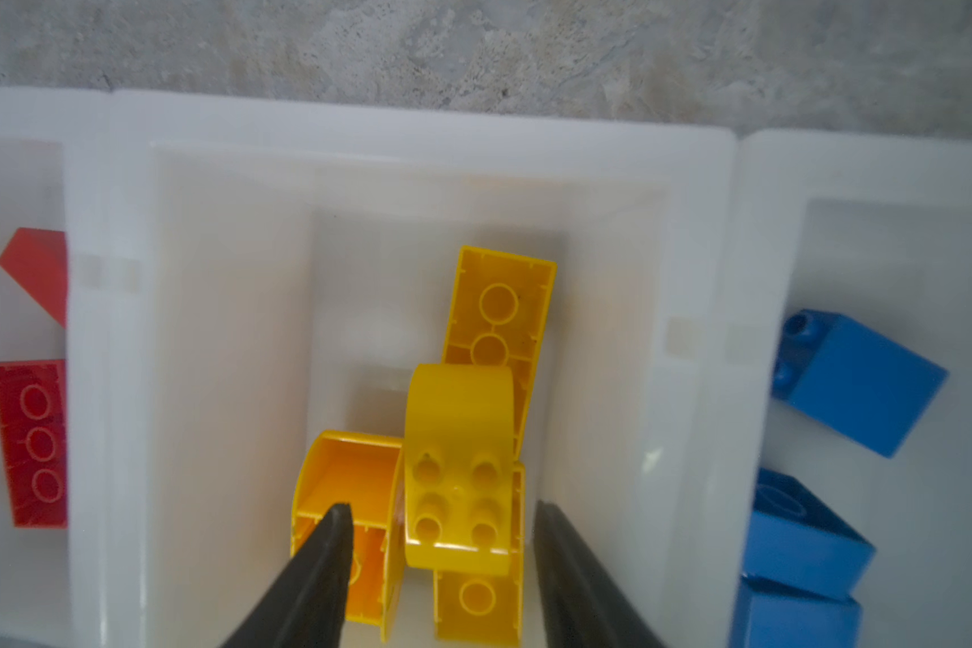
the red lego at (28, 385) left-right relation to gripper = left
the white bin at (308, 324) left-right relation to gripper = left
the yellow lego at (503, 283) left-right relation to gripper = right
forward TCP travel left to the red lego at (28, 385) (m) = 0.062
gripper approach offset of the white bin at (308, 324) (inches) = 3.0
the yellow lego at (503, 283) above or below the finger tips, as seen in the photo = above
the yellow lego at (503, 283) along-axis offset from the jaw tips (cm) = 5.3
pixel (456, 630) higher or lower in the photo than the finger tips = lower
